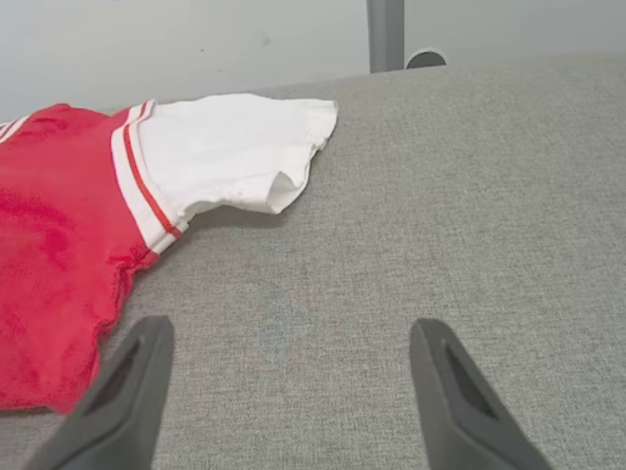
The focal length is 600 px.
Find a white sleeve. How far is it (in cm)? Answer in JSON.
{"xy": [228, 144], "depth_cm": 33.6}
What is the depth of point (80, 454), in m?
0.079
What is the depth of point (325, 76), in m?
0.617
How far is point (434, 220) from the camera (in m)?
0.278
